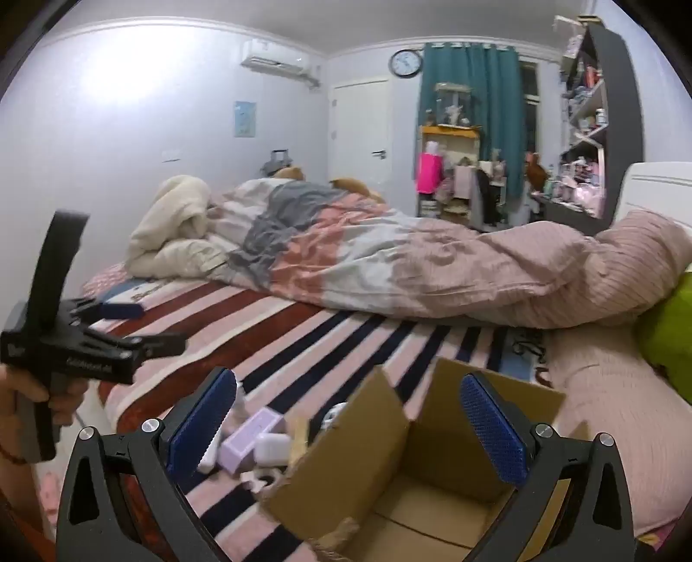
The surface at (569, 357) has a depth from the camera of 367 millimetres.
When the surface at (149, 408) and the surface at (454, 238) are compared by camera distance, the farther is the surface at (454, 238).
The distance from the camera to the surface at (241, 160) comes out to 2262 millimetres.
